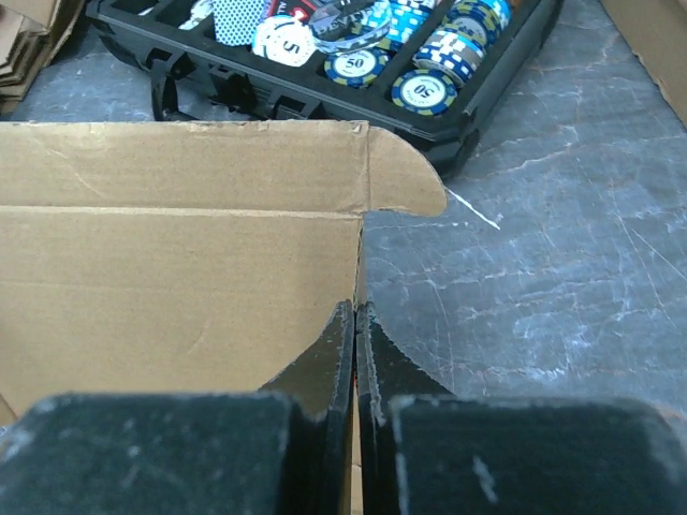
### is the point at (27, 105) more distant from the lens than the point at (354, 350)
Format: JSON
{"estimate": true}

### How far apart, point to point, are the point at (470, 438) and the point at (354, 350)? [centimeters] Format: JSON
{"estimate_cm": 8}

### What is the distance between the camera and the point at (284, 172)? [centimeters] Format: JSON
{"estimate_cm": 14}

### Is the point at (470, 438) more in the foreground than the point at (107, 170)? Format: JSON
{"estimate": true}

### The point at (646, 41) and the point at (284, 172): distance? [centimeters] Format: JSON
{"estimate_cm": 33}

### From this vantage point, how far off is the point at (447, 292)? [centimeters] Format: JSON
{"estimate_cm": 28}

